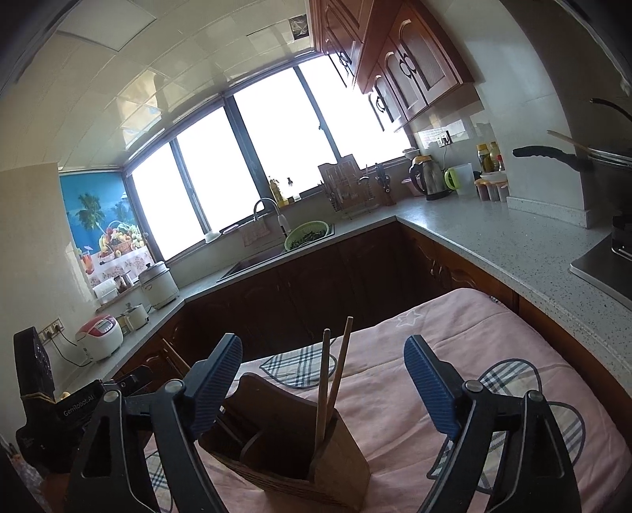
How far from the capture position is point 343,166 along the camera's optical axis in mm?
1579

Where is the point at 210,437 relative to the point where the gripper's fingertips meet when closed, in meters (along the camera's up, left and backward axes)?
(-0.147, 0.122, -0.071)

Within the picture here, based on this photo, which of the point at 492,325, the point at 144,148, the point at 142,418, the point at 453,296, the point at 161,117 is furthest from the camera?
the point at 144,148

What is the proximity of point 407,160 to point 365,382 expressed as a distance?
179.9cm

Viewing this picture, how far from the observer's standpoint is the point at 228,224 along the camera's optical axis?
2.049 metres

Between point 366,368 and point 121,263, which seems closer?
point 366,368

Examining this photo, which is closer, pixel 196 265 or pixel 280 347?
pixel 280 347

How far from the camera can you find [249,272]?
4.491ft

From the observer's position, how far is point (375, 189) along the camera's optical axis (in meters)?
1.574

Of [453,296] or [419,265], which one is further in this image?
[419,265]

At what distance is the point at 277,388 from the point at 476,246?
569mm

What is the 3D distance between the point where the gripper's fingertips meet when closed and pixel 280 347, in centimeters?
149.8

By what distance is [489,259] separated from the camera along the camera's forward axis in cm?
44.4

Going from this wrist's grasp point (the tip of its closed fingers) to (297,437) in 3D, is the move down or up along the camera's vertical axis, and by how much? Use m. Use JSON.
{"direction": "down", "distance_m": 0.128}

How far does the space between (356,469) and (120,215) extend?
8.451 feet

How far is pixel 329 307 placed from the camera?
55.90 inches

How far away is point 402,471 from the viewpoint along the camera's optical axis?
0.199 meters

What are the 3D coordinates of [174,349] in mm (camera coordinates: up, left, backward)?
(-469, 869, -1206)

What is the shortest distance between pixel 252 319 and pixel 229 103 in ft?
6.012

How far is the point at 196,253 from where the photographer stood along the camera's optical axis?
78.03 inches

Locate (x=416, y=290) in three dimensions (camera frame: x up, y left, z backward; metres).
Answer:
(-0.114, -0.550, -1.314)

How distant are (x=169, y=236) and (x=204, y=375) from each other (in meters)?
2.522

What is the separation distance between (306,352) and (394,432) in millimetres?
293

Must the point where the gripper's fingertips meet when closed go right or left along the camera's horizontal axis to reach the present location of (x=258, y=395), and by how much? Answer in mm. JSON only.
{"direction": "left", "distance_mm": 61}

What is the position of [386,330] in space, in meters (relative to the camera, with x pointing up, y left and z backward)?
(-0.125, -0.136, -0.483)

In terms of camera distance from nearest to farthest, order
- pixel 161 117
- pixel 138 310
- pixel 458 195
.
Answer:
1. pixel 458 195
2. pixel 138 310
3. pixel 161 117

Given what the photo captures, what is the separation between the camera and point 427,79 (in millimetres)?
694
